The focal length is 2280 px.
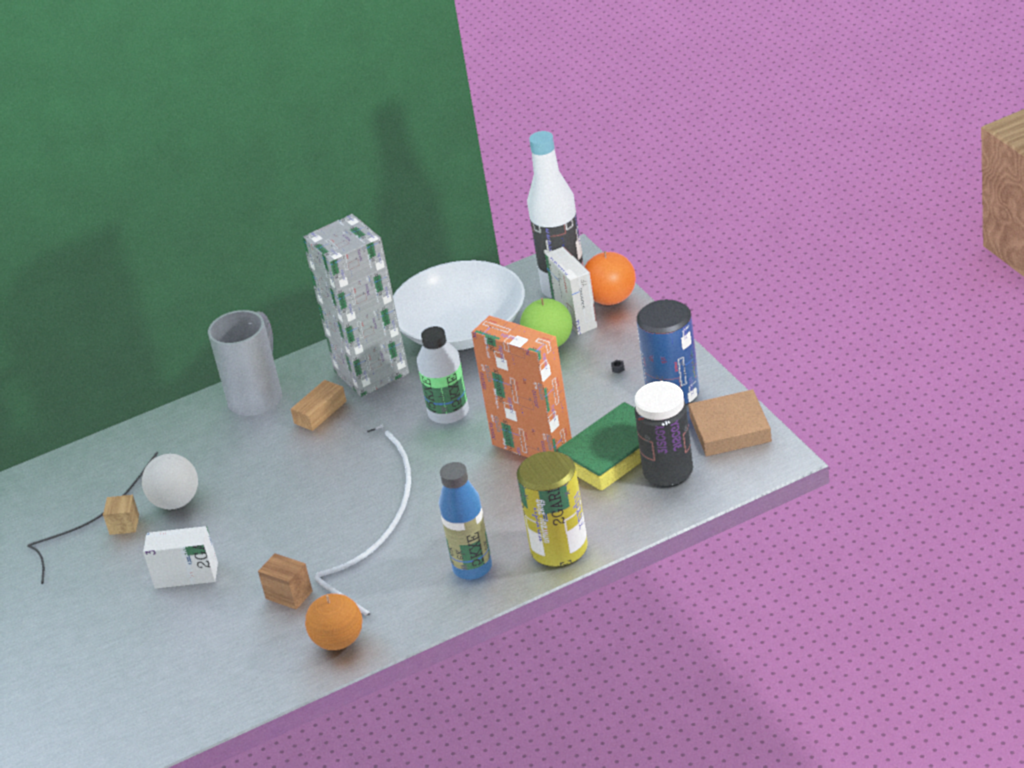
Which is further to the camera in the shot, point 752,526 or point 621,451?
point 752,526

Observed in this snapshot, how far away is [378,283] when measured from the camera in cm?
280.7

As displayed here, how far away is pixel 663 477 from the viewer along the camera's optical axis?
2648 mm

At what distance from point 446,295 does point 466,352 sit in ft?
0.379

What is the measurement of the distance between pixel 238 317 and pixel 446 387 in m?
0.293

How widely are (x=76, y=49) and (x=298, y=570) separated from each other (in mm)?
858

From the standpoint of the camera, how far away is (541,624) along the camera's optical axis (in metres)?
3.481

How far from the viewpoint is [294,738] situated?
3364 millimetres

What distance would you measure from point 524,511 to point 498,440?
0.722ft

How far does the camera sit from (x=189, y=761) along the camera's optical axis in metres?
2.430

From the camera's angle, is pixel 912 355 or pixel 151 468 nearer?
pixel 151 468

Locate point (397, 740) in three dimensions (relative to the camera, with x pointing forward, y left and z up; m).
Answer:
(3.332, 0.167, -0.521)

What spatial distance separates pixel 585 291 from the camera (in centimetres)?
288.6

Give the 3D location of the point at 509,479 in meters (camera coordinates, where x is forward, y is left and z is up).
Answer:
(2.712, 0.003, -0.114)

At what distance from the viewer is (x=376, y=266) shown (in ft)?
9.164

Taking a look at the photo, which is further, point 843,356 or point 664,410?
point 843,356

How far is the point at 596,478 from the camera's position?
8.740 feet
